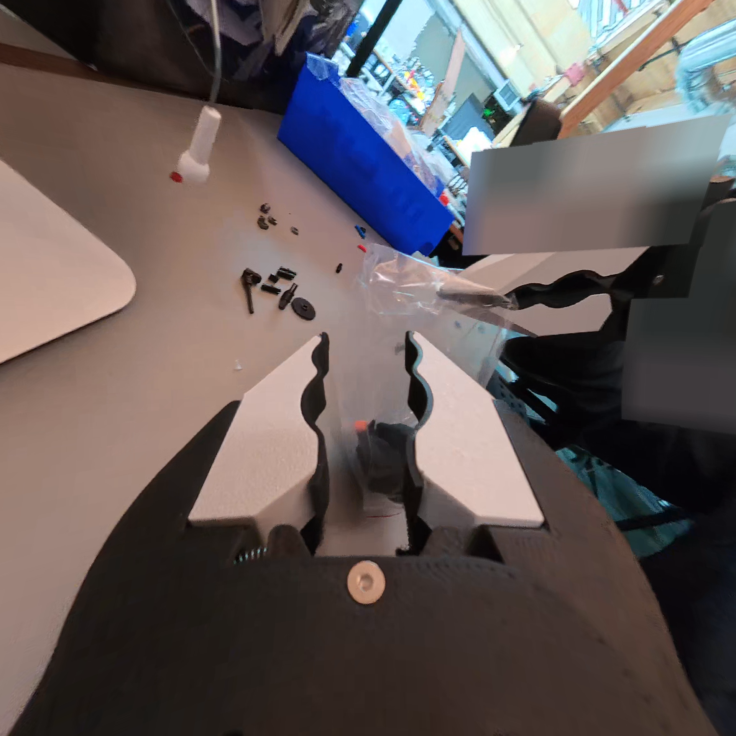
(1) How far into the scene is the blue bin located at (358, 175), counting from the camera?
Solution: 45.6 centimetres
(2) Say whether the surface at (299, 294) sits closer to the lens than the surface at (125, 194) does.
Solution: No
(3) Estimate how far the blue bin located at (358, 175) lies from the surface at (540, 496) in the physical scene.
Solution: 50.2 centimetres
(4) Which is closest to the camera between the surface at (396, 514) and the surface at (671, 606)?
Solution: The surface at (396, 514)
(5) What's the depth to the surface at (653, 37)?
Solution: 261.9 centimetres
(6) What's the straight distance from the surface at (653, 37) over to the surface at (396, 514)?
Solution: 446.9 centimetres
